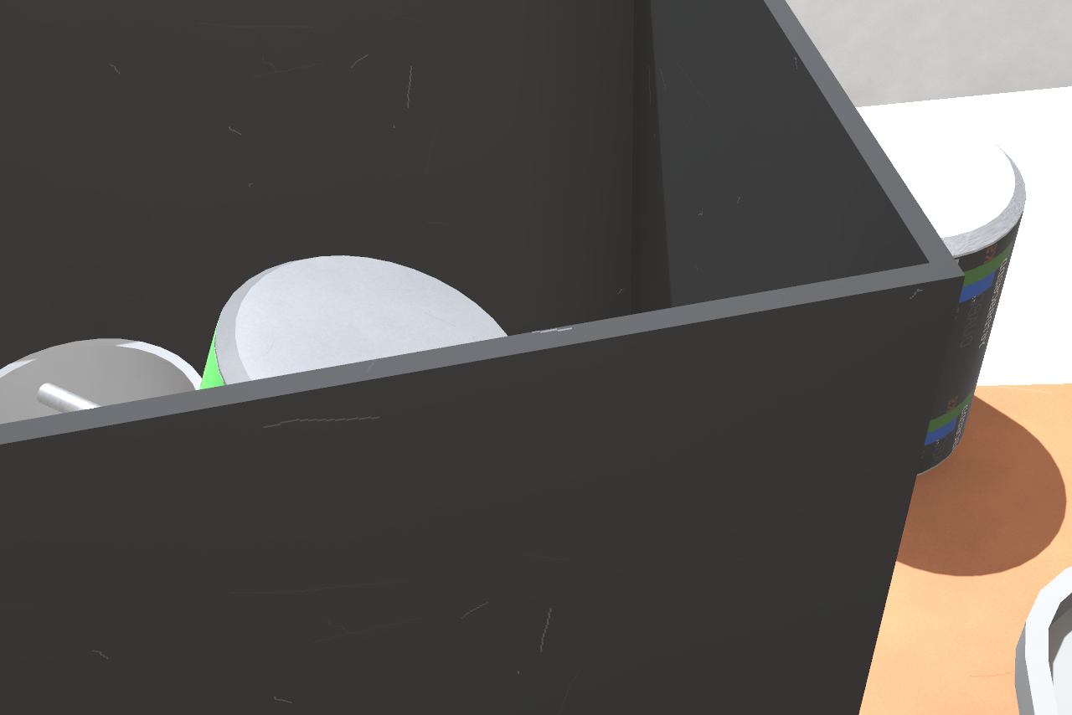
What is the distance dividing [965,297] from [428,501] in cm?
23.5

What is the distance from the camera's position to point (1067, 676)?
414 mm

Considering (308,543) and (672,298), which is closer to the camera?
(308,543)

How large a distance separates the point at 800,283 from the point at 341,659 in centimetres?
12.4

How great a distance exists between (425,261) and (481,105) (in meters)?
0.062

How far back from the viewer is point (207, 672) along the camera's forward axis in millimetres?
256

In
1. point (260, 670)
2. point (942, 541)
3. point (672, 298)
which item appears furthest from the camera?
point (942, 541)

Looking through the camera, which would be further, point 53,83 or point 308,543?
point 53,83

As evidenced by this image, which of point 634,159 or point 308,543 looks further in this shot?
point 634,159

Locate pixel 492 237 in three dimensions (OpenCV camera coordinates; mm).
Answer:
(-15, -40, 453)

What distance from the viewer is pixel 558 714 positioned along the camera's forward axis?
29.2 cm

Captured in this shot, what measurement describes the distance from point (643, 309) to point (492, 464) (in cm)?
24.2

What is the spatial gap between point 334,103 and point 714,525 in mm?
205

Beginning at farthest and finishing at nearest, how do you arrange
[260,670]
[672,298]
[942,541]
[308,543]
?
[942,541]
[672,298]
[260,670]
[308,543]

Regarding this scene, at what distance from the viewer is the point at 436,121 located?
0.416 metres

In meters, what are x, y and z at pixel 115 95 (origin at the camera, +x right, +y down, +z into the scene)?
(-0.120, -0.075, 0.388)

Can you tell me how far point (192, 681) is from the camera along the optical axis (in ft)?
0.843

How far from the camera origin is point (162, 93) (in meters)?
0.390

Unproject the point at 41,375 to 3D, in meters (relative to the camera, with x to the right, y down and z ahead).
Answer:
(-0.144, 0.005, 0.397)

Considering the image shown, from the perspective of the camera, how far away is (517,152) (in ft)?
1.413

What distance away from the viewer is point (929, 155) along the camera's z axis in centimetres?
42.5

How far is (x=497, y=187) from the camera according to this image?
1.438 feet

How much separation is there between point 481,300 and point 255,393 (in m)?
0.263
